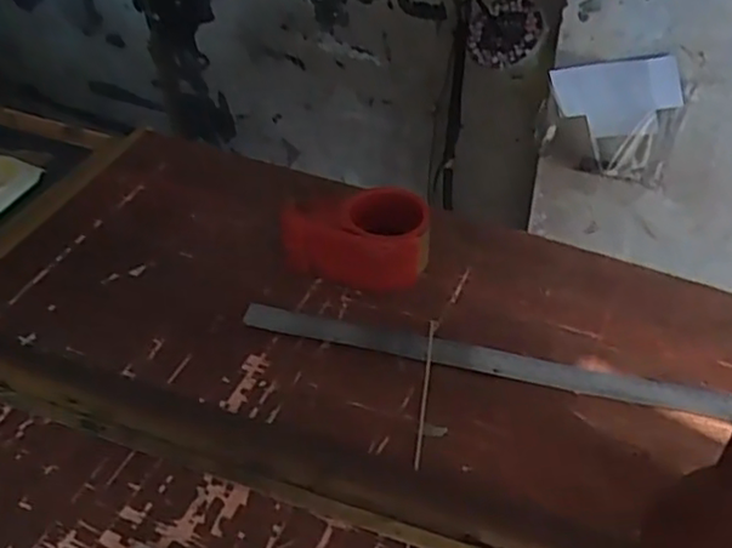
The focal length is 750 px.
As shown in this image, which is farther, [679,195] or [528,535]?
[679,195]

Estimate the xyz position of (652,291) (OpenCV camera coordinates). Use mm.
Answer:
(266, 16, 699)

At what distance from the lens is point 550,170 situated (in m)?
0.963

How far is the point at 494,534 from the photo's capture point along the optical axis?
20.79 inches

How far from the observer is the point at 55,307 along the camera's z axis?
2.352ft

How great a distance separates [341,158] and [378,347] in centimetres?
88.2

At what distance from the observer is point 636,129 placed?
2.801ft

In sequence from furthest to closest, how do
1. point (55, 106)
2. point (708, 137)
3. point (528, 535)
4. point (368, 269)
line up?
point (55, 106)
point (708, 137)
point (368, 269)
point (528, 535)

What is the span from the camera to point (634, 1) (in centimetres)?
78.0

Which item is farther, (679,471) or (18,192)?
(18,192)

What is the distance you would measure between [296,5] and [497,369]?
2.894 feet

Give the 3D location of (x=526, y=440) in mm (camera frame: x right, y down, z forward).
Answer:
(125, 130, 587)

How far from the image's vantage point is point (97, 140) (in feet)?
3.102

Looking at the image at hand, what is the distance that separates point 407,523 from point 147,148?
0.557 meters

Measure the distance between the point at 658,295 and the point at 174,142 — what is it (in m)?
0.573

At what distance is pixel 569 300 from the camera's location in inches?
27.35

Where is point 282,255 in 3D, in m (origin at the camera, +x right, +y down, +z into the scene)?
(-0.079, -0.018, 0.711)

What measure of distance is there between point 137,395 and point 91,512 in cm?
10.3

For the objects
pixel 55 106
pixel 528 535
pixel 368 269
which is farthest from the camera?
pixel 55 106

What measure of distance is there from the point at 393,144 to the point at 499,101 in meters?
0.321

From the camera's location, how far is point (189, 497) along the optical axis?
563 mm

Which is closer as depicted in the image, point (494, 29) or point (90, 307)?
point (90, 307)

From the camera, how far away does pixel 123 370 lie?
65.7cm
